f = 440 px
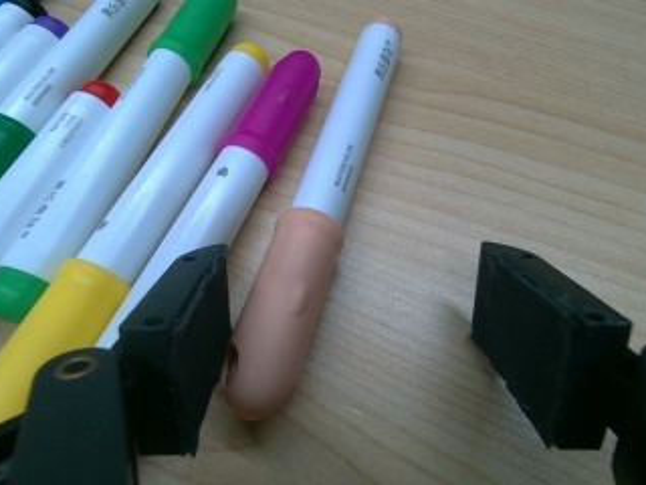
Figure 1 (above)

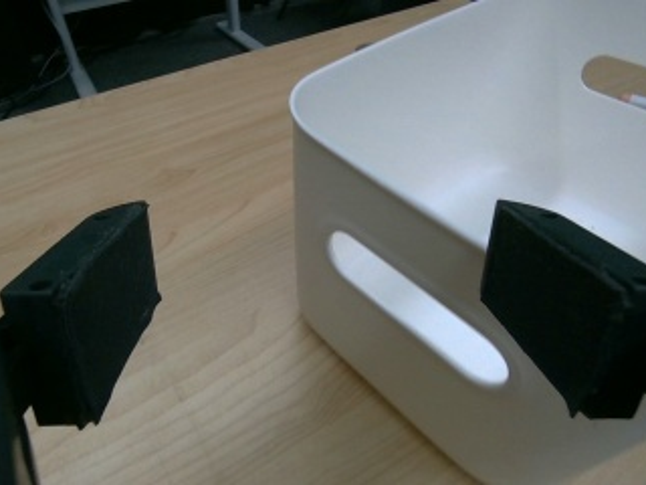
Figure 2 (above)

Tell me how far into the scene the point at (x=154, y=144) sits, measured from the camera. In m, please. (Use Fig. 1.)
About 0.133 metres.
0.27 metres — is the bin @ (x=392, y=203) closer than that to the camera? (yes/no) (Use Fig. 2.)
Yes.
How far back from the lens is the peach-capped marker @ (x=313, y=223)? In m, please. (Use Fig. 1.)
0.107 metres from the camera.
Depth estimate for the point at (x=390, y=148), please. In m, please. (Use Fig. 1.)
Roughly 0.140 metres from the viewpoint.
